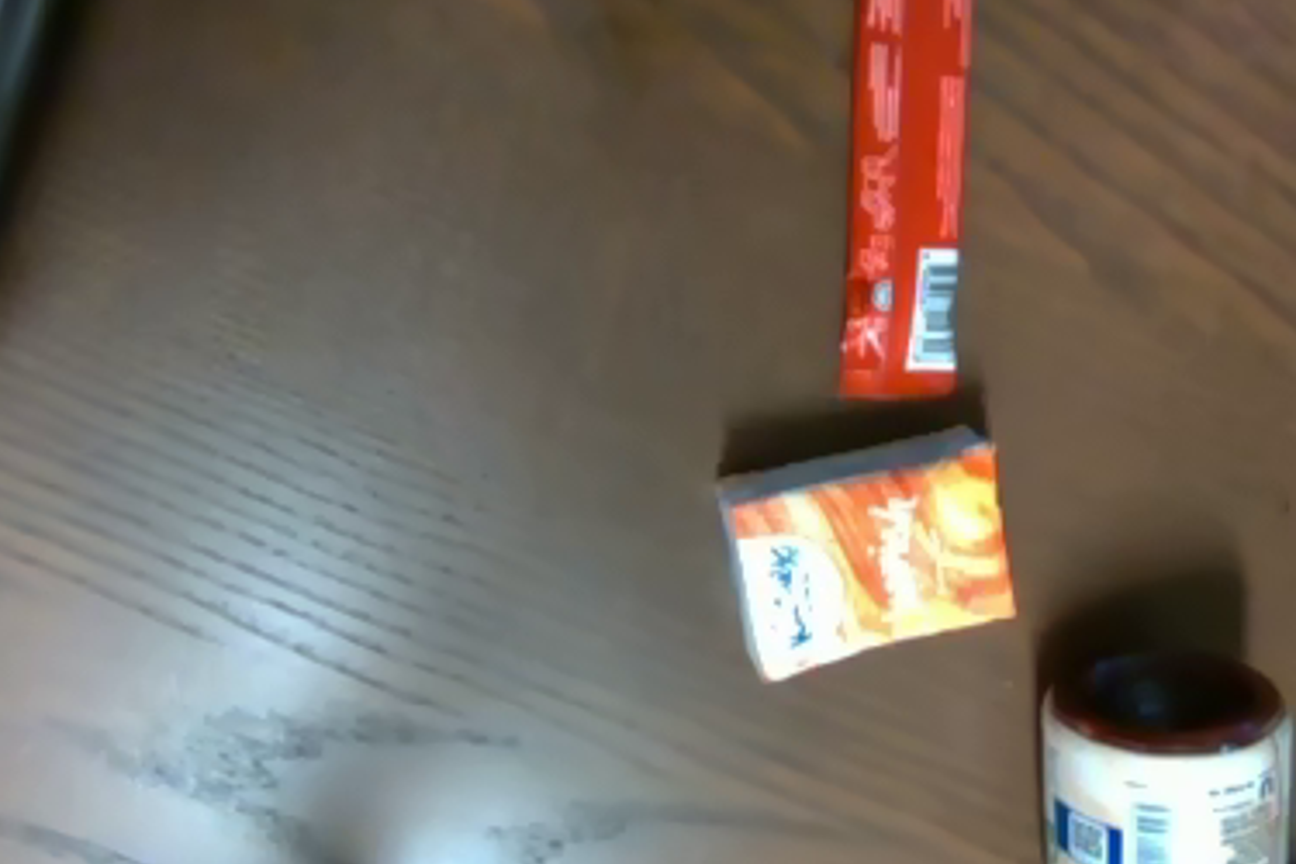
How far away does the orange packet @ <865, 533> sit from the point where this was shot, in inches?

About 11.5 in.

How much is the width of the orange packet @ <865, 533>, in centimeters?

About 7.2 cm.

